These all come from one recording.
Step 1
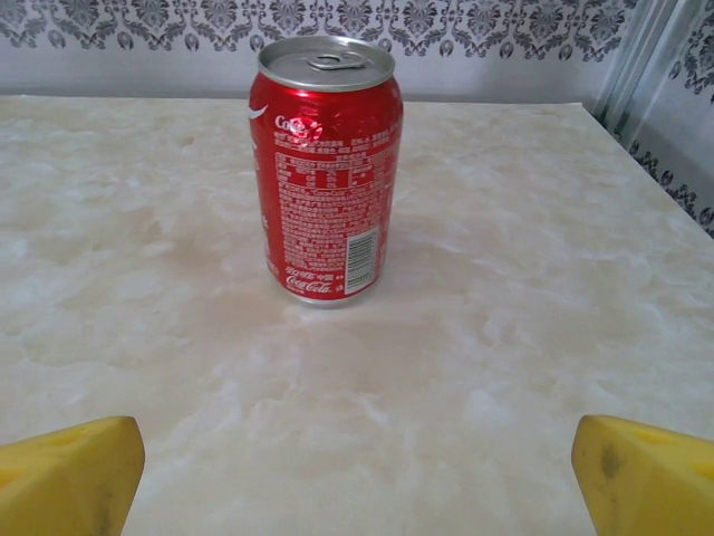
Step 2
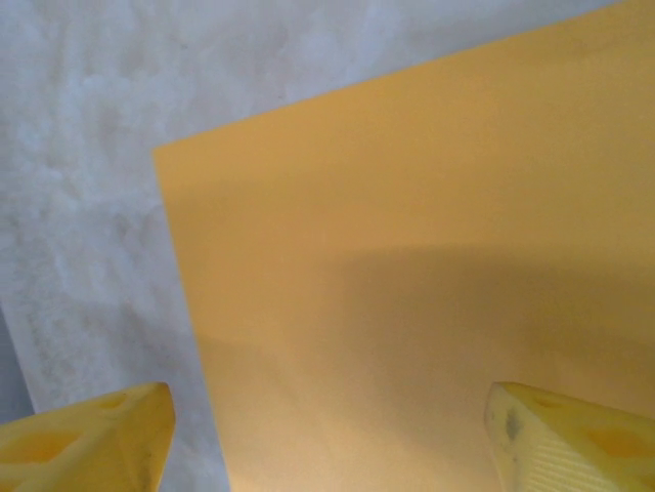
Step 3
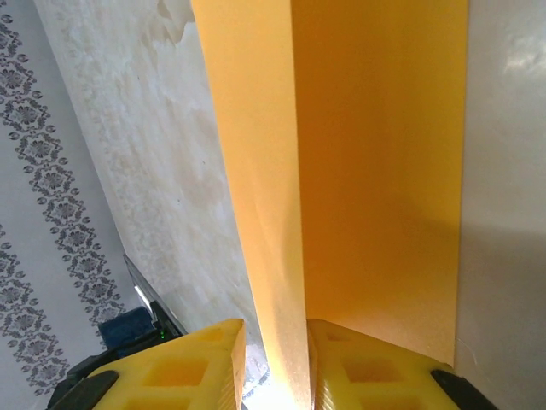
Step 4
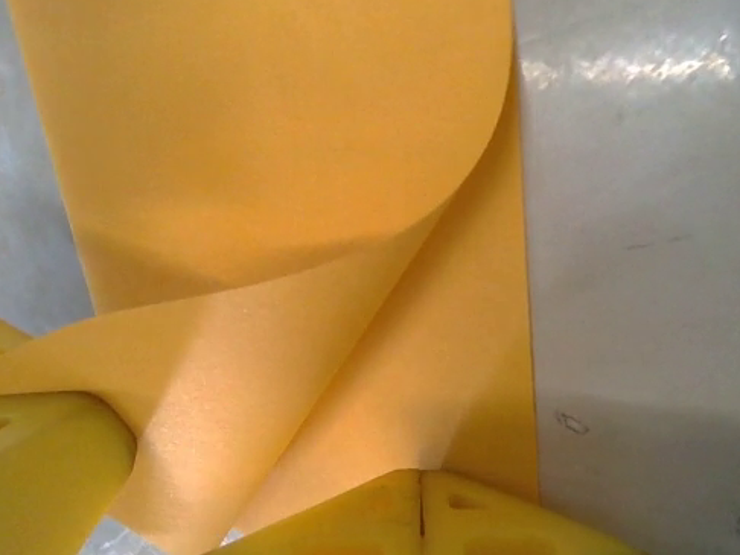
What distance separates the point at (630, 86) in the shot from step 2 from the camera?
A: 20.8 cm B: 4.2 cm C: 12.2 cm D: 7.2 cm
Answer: D
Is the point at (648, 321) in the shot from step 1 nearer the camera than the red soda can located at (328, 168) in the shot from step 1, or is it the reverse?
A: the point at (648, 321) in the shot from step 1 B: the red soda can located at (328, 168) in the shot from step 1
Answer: B
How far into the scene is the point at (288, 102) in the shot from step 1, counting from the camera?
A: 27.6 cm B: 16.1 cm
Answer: B
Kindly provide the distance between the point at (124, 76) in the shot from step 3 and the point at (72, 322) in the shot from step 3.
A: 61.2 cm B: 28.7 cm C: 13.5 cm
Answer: A
